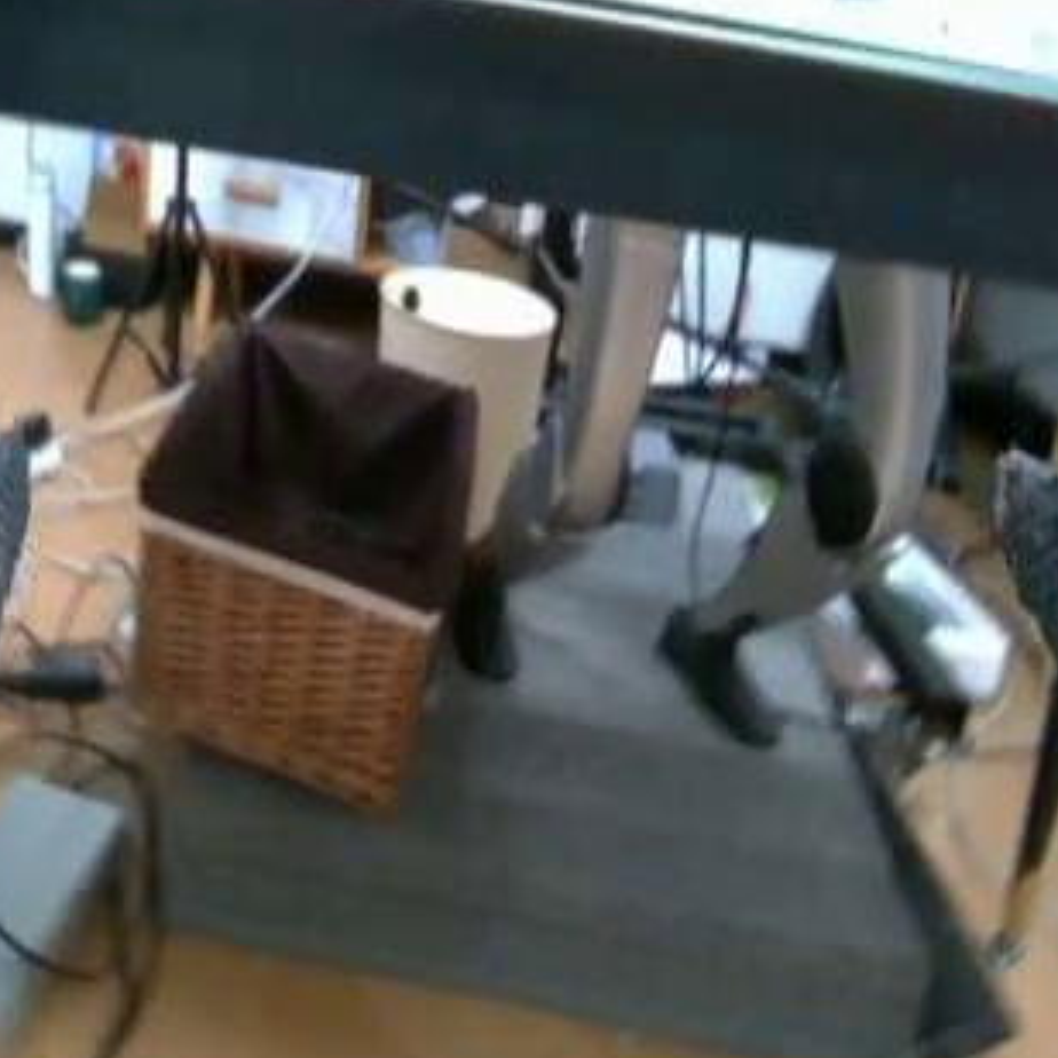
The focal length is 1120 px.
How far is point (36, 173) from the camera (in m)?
2.657
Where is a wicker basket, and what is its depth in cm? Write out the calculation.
Position in the image: (279, 664)
Edge pixels: (142, 617), (416, 718)
Size in pixels = √((416 - 142)² + (718 - 617)²) = 292 px
Physical size ≈ 28.3 cm
Distance = focal length × physical size / size in pixels = 1120 × 28.3 / 292 = 108.5 cm
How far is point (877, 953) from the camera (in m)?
1.059
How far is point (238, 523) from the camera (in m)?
1.070
